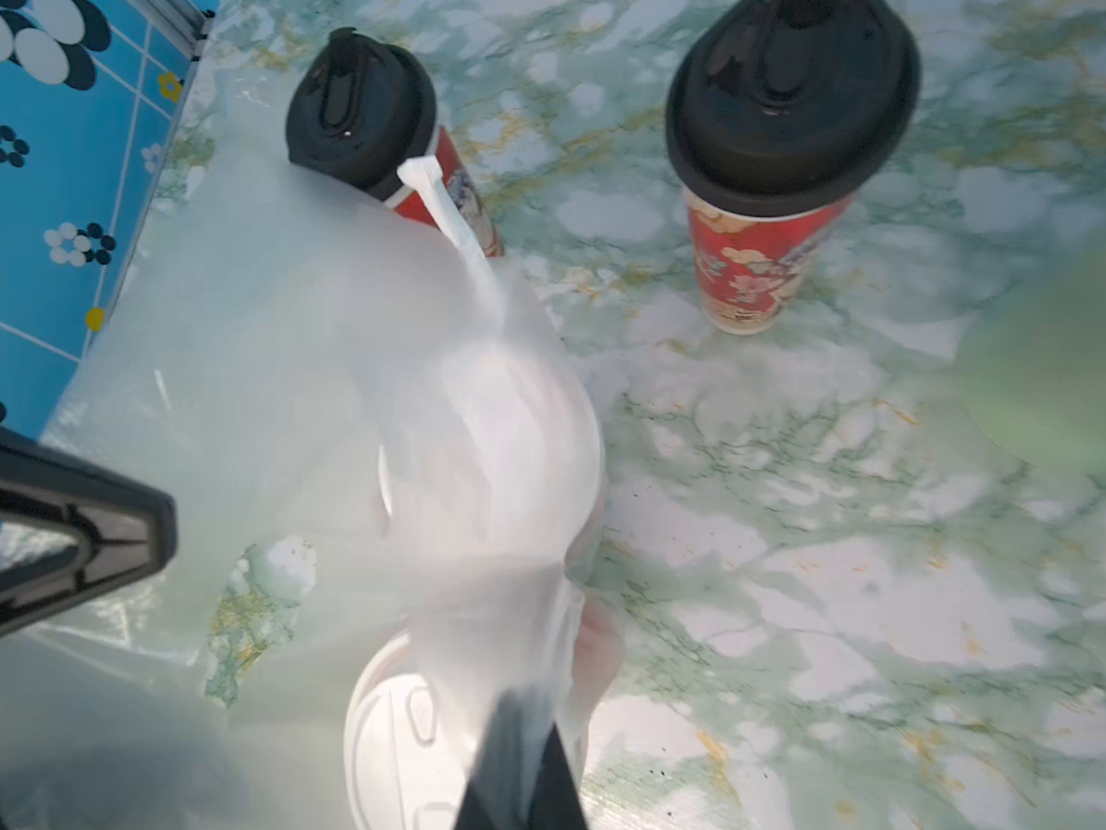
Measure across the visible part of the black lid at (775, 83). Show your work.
Real size ≈ 8.1 cm
Edges: (717, 23), (867, 177)
Size in pixels = √((867 − 717)² + (177 − 23)²) = 215 px
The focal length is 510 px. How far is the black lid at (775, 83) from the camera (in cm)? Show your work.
Distance from the camera = focal length × real size / size in pixels = 510 × 8.1 / 215 = 19.2 cm
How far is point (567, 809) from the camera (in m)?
0.067
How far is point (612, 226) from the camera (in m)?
0.392
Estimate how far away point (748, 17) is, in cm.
19.7
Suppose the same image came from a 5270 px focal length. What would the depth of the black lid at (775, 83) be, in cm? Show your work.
Distance from the camera = focal length × real size / size in pixels = 5270 × 8.1 / 215 = 198.5 cm
